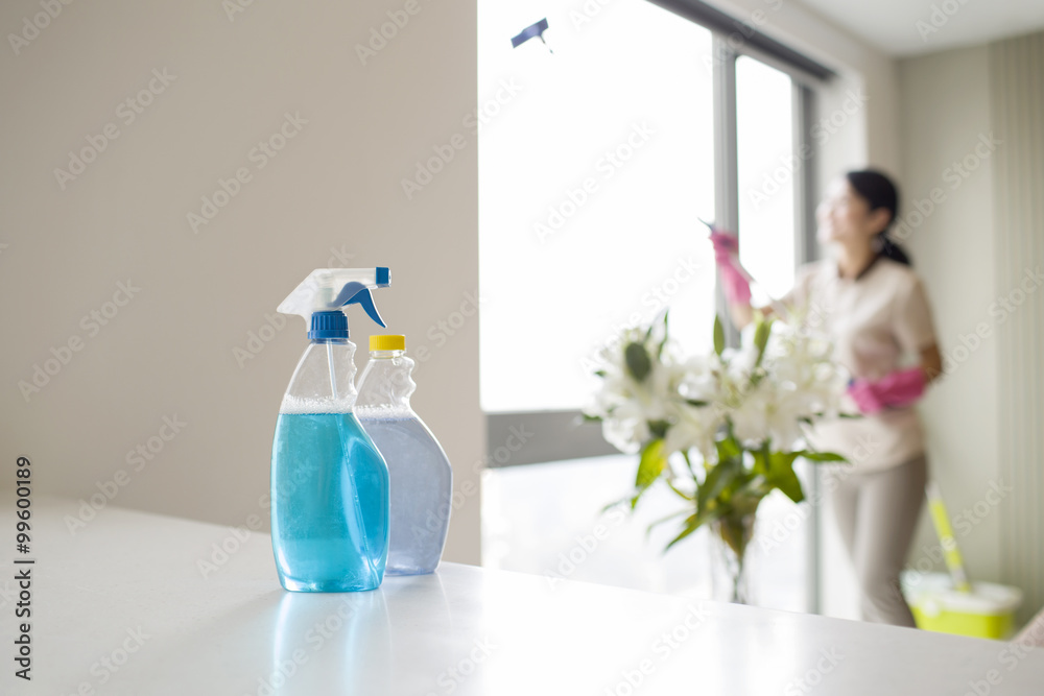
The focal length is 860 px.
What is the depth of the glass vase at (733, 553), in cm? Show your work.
Edge pixels: (733, 516), (727, 600)
Actual size ≈ 9.9 cm
Apparent size = √((733 - 727)² + (600 - 516)²) = 84 px
Distance from the camera = focal length · actual size / apparent size = 860 · 9.9 / 84 = 101.4 cm
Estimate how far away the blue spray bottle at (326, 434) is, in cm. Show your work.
Edge pixels: (330, 269), (330, 593)
Actual size ≈ 23.7 cm
Apparent size = 593 - 269 = 324 px
Distance from the camera = focal length · actual size / apparent size = 860 · 23.7 / 324 = 62.9 cm
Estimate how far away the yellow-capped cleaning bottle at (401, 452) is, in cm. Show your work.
Edge pixels: (384, 335), (428, 574)
Actual size ≈ 20.1 cm
Apparent size = √((428 - 384)² + (574 - 335)²) = 243 px
Distance from the camera = focal length · actual size / apparent size = 860 · 20.1 / 243 = 71.1 cm
